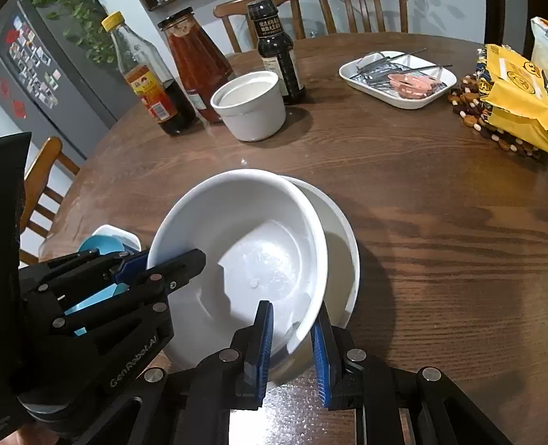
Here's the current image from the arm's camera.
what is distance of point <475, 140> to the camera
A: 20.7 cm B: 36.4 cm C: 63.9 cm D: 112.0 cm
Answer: A: 20.7 cm
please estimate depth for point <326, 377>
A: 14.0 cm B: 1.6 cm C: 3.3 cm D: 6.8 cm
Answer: D: 6.8 cm
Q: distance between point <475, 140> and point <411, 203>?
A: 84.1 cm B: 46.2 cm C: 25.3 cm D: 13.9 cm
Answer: D: 13.9 cm
